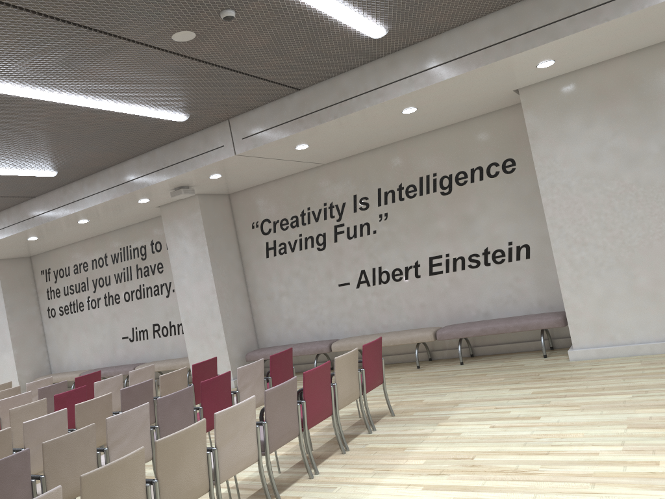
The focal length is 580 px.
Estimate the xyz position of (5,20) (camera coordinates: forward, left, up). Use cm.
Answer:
(426, 242, 170)

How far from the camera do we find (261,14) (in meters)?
4.98

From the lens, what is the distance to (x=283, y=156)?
858 centimetres

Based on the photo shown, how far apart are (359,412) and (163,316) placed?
688 cm

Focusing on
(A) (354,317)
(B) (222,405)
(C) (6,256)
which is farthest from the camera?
(C) (6,256)

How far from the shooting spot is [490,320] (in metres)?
8.26

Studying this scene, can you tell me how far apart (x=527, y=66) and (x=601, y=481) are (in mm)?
4420

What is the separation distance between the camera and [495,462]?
177 inches

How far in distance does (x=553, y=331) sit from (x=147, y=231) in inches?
328

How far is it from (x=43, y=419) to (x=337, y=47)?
471 cm

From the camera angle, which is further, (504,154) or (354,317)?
(354,317)

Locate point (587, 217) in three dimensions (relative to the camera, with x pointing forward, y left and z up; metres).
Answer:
(7.07, -3.13, 0.39)

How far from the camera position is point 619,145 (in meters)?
6.83

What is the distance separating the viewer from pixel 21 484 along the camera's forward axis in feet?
13.4

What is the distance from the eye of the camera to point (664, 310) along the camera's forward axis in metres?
6.72

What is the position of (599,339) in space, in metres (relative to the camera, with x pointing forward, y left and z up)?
(7.10, -3.29, -1.10)

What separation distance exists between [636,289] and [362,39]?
432 centimetres

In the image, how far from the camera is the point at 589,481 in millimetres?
3847

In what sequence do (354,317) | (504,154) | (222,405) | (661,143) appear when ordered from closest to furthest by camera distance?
(222,405)
(661,143)
(504,154)
(354,317)

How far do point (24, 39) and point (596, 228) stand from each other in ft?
20.8

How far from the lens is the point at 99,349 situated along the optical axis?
13.4 meters
